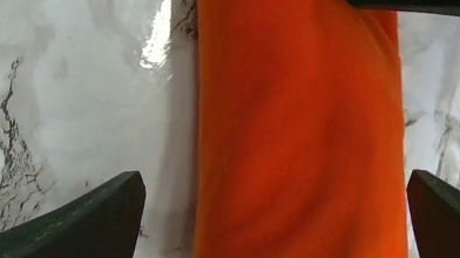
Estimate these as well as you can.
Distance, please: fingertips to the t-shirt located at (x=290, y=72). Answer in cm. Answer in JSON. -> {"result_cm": 4.2}
